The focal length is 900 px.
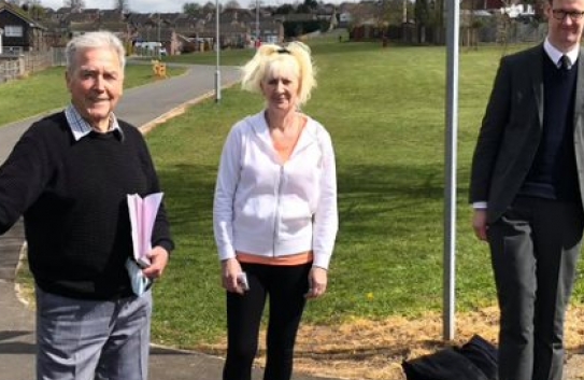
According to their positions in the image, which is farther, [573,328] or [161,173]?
[161,173]

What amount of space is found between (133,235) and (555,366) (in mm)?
2319

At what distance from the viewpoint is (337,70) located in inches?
1969

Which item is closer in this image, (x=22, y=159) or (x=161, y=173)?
(x=22, y=159)

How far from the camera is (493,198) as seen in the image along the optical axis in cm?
425

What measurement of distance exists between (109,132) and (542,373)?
2460 mm

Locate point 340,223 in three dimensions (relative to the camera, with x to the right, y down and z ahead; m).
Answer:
(0.58, 0.40, 10.86)

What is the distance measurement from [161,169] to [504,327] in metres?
12.3

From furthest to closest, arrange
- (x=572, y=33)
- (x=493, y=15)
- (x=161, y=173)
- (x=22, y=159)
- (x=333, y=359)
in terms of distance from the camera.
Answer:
(x=161, y=173) → (x=493, y=15) → (x=333, y=359) → (x=572, y=33) → (x=22, y=159)

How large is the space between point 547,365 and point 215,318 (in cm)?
295

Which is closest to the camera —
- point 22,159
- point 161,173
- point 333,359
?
point 22,159

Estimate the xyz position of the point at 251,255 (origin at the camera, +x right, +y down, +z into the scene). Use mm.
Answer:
(-174, 279, 3819)

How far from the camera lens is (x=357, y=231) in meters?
10.3

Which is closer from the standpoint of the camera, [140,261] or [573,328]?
[140,261]

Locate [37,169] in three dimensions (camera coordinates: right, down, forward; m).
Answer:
(-0.83, -0.07, 2.91)

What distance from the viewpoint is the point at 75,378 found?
309cm

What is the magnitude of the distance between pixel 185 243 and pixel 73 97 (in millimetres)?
6677

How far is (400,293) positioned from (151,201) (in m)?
4.34

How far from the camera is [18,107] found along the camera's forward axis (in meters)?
30.9

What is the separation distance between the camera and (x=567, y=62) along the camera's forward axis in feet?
13.7

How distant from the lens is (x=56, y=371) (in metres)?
3.06

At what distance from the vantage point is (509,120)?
168 inches

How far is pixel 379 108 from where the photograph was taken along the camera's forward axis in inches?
1205
